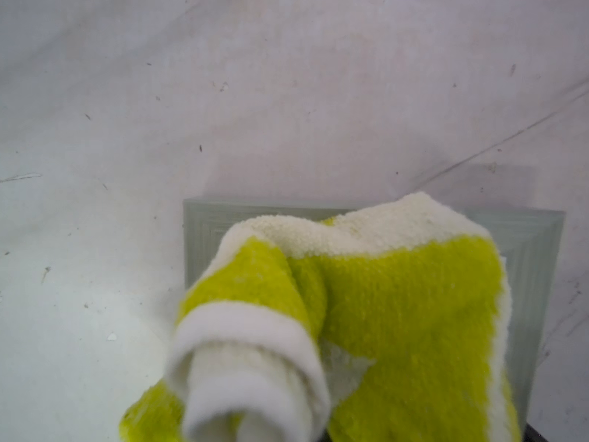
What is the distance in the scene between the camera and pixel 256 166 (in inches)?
4.33

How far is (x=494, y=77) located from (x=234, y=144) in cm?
11.5

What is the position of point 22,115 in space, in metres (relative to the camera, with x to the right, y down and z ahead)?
(-0.122, -0.044, 0.101)

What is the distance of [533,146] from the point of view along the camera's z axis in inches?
4.58

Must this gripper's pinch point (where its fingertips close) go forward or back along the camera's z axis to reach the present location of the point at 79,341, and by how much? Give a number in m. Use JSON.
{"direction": "forward", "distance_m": 0.020}

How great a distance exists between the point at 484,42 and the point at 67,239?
0.20 meters

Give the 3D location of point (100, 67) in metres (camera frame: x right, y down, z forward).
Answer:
(-0.085, -0.062, 0.101)

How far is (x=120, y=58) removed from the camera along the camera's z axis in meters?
0.10

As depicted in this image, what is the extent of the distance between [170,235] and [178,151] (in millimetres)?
36

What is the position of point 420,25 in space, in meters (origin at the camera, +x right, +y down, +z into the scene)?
(0.052, -0.077, 0.107)

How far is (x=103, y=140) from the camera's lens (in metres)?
0.10

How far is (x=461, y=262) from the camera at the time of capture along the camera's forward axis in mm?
75

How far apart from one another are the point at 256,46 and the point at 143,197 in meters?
0.08

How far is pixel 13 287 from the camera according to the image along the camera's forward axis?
11.0 centimetres

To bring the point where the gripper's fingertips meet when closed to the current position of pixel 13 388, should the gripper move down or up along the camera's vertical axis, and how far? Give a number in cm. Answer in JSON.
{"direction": "down", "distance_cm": 3.2}

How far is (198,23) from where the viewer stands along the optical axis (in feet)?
0.33

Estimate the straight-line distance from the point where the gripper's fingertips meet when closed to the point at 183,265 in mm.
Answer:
58

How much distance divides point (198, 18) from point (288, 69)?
0.04 metres

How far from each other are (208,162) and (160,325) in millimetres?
78

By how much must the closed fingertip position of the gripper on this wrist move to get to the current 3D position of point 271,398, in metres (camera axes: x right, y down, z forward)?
(0.003, -0.016, -0.046)

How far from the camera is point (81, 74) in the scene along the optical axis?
0.10 metres

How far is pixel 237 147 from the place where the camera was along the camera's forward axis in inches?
4.27
